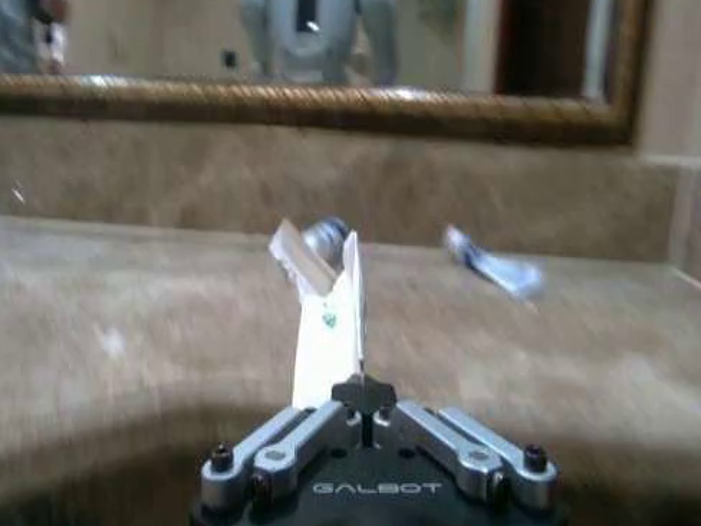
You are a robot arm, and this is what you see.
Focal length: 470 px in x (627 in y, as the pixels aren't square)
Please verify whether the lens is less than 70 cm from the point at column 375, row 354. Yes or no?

Yes.

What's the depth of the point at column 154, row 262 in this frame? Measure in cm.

Roughly 61.1 cm.

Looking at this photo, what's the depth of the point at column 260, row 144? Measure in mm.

It's about 711 mm away.

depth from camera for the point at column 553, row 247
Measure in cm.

71.4 cm from the camera.

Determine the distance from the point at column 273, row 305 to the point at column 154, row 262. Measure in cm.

Best guess: 20.5 cm.

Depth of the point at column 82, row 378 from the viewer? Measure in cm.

It's about 36.2 cm away.

